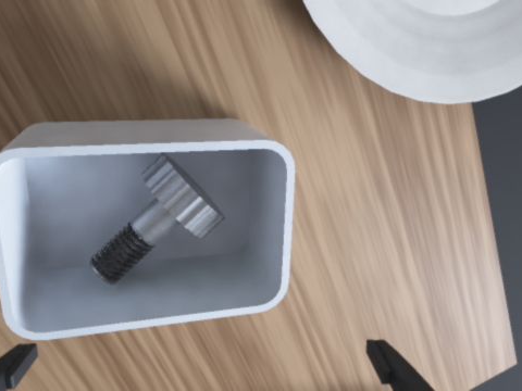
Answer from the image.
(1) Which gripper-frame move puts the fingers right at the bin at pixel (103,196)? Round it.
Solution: Left by 6 cm, then up by 2 cm, then forward by 12 cm
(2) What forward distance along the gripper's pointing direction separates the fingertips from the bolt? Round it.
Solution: 10 cm
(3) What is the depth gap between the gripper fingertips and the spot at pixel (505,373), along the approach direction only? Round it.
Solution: 22 cm
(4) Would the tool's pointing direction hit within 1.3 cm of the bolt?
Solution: No
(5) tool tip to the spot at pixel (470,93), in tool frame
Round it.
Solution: Right by 16 cm, then up by 8 cm, then forward by 15 cm
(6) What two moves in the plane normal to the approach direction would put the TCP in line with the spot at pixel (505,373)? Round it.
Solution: Right by 25 cm, then down by 17 cm
